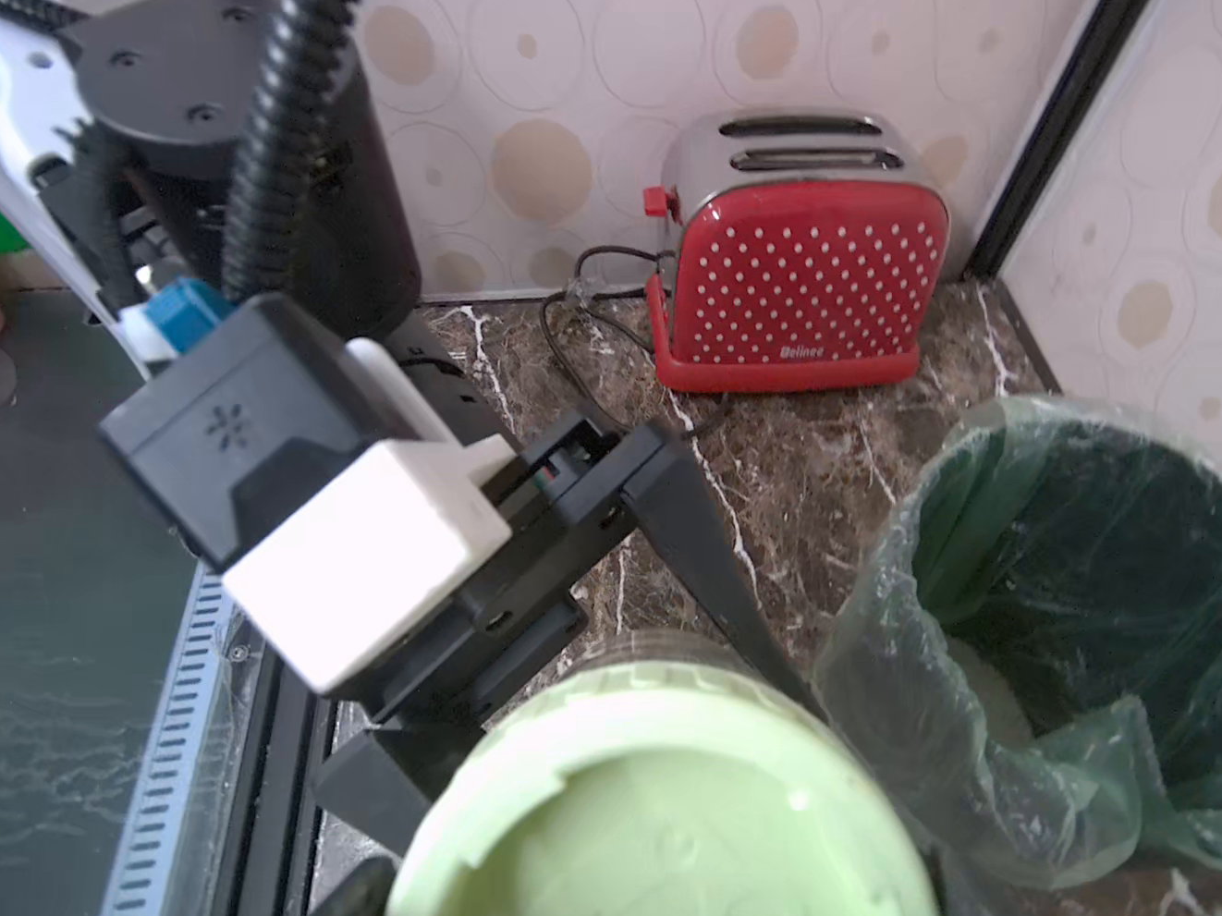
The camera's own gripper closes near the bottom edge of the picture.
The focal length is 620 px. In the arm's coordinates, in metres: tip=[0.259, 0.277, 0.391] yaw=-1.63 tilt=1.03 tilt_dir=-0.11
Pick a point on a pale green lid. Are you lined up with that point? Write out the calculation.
Pale green lid: pixel (661, 909)
Going straight down, the gripper lands at: (665, 887)
Error right in the picture ≈ -0.001 m
Error up in the picture ≈ -0.003 m
Picture right, in the arm's axes = (cos(yaw), sin(yaw)) = (cos(-1.63), sin(-1.63)) = (-0.059, -0.998)
Picture up, in the arm's axes = (-sin(yaw), cos(yaw)) = (0.998, -0.059)
Move = error right * picture right + error up * picture up = -0.001 * (-0.059, -0.998) + (-0.003) * (0.998, -0.059) = (-0.003, 0.001) m
Goal = tip + move = (0.259, 0.277) + (-0.003, 0.001) = (0.256, 0.278) m
Distance to move = sqrt((-0.003)^2 + 0.001^2) = 0.003 m
Lined up (within 0.02 m)? 0.003 < 0.02, so yes
